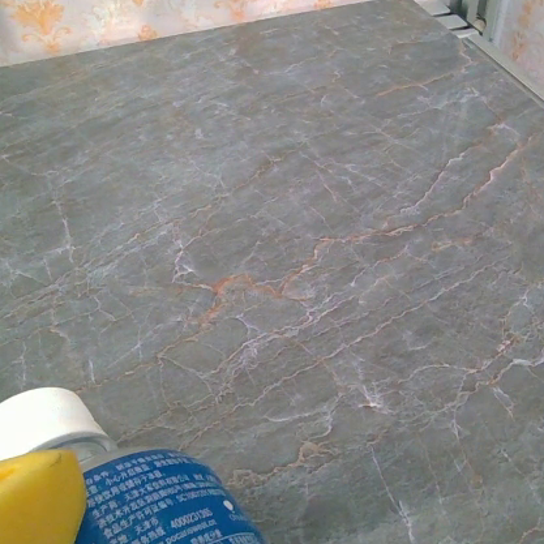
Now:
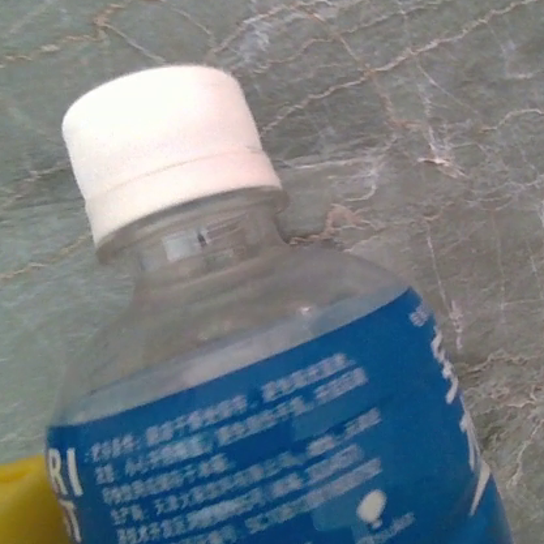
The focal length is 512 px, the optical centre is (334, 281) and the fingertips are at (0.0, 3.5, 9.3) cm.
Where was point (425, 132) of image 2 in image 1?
[361, 388]
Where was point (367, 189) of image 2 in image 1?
[325, 429]
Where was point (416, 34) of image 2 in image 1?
[347, 335]
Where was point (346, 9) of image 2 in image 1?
[303, 329]
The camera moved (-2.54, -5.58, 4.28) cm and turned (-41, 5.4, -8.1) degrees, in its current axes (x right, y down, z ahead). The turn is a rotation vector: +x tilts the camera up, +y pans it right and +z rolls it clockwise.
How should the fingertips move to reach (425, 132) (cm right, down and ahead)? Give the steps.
Same point in image 1: (361, 388)
Lens distortion: small
With the camera's turn undone = (361, 388) rotated by (41, -5.4, 8.1) degrees = (323, -5)
Disparity in y = -5 − 132 = -137 px
Pixels from centre = -5 − 281 = -286 px
Depth = (focal length × move down − pixels from centre × move ahead) / disparity = (512 × (-5.58) − (-286) × 4.28) / (-137) = (-2856.96 − (-1224.08)) / (-137) = -1632.88 / (-137) = 11.9 cm
Right of the camera = (x − centre x) × depth / focal length = (425 − 334) × 11.9 / 512 = 2.1 cm
Down from the camera = (y − centre y) × depth / focal length = (132 − 281) × 11.9 / 512 = -3.5 cm
Offset = (right, down, depth) − fingertips = (2.1, -3.5, 11.9) − (0.0, 3.5, 9.3) = (2.1, -7.0, 2.6) cm
Between the fingers? no
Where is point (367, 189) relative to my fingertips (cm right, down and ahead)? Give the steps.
Same point in image 1: (325, 429)
Lens distortion: small
With the camera's turn undone = (325, 429) rotated by (41, -5.4, 8.1) degrees = (278, 37)
Disparity in y = 37 − 189 = -152 px
Pixels from centre = 37 − 281 = -244 px
Depth = (focal length × move down − pixels from centre × move ahead) / disparity = (512 × (-5.58) − (-244) × 4.28) / (-152) = (-2856.96 − (-1044.32)) / (-152) = -1812.64 / (-152) = 11.9 cm
Right of the camera = (x − centre x) × depth / focal length = (367 − 334) × 11.9 / 512 = 0.8 cm
Down from the camera = (y − centre y) × depth / focal length = (189 − 281) × 11.9 / 512 = -2.1 cm
Offset = (right, down, depth) − fingertips = (0.8, -2.1, 11.9) − (0.0, 3.5, 9.3) = (0.8, -5.6, 2.6) cm
Between the fingers? no
